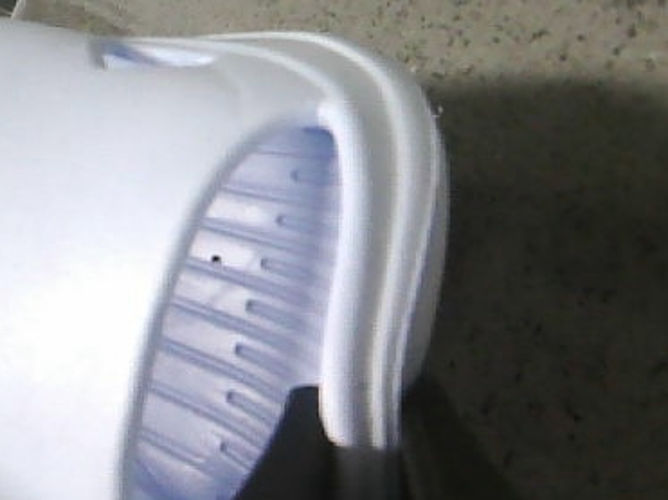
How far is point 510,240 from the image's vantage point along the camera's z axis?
8.48 inches

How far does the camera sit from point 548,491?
7.28 inches

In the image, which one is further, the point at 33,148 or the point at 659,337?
the point at 659,337

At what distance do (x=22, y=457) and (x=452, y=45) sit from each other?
6.98 inches

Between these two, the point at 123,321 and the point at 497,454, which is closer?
the point at 123,321

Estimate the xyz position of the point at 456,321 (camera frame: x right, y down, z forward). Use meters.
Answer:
(0.031, 0.018, 0.221)

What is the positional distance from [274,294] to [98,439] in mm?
37

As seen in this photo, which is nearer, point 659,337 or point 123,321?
point 123,321

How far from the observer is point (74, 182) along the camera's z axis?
13.2cm

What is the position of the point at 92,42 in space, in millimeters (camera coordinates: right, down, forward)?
(-42, -36, 154)

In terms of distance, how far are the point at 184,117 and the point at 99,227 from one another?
0.79 inches

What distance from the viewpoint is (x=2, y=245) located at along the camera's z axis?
132mm

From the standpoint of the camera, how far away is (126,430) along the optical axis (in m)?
0.119

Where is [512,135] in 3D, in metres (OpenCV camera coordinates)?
(0.046, -0.030, 0.226)

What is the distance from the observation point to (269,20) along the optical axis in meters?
0.363

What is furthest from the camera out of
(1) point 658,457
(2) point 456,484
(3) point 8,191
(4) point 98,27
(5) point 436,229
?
(4) point 98,27

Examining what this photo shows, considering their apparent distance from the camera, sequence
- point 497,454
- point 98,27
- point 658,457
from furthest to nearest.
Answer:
point 98,27 → point 497,454 → point 658,457

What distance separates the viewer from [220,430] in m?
0.145

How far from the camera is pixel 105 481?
0.398 ft

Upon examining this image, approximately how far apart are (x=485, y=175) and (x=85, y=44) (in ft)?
0.373

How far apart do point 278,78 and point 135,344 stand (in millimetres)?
43

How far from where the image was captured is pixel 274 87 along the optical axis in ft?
0.422

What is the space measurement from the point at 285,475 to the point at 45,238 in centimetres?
5.9
